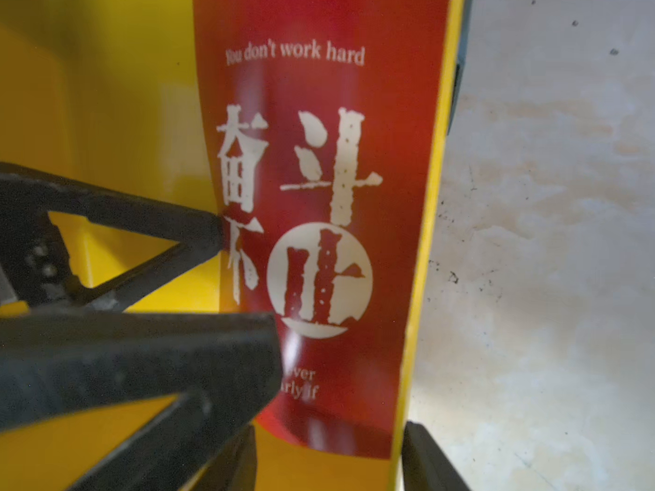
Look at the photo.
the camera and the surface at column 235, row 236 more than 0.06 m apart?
Yep

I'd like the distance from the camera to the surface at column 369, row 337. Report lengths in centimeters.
Approx. 10 cm

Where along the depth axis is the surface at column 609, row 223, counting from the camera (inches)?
Approx. 6 in

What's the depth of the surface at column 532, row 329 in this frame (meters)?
Approx. 0.16 m

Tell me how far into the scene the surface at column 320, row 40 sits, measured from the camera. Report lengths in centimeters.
Approx. 9 cm

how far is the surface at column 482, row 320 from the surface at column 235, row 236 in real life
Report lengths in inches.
Approx. 5 in

